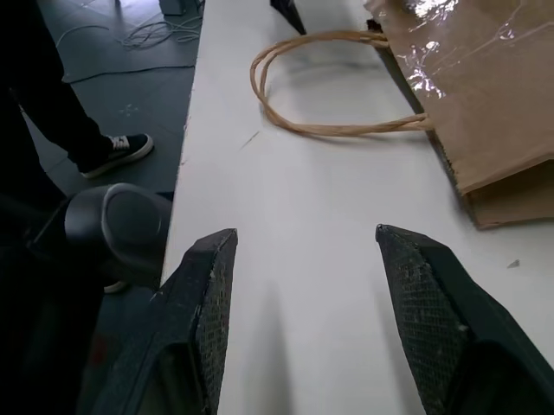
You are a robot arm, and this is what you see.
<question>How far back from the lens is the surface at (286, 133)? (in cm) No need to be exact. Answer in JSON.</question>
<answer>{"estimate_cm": 23}</answer>
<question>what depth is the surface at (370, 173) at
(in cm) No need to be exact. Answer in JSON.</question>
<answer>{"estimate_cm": 20}</answer>
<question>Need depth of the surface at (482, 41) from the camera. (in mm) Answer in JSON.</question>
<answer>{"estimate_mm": 199}</answer>
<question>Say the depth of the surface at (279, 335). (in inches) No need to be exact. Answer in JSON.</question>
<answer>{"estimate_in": 6}</answer>
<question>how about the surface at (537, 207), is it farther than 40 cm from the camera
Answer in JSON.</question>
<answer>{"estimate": false}</answer>
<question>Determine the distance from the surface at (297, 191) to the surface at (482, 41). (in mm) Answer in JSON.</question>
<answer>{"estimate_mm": 140}</answer>
